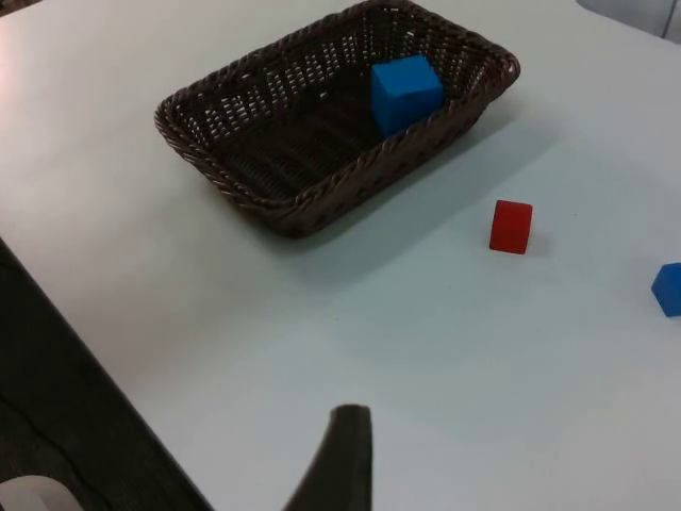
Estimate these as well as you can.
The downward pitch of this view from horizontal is 47 deg.
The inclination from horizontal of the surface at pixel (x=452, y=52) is 73 deg.
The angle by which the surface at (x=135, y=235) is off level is 0 deg.
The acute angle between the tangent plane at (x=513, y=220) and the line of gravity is 81 deg.
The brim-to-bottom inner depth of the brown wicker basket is 5.8 centimetres.
